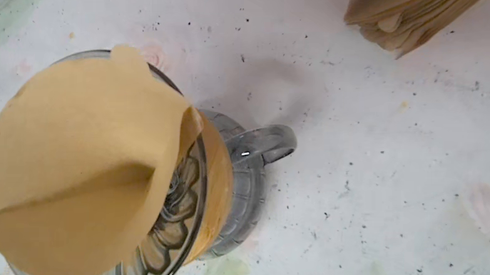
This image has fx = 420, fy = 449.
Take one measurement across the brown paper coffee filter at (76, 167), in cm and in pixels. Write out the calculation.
True span ≈ 10.1 cm
Edge pixels: (24, 271), (136, 51)
Span in the image = √((136 - 24)² + (271 - 51)²) = 247 px
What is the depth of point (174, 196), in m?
0.173
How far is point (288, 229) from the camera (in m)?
0.326
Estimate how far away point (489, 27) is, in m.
0.297
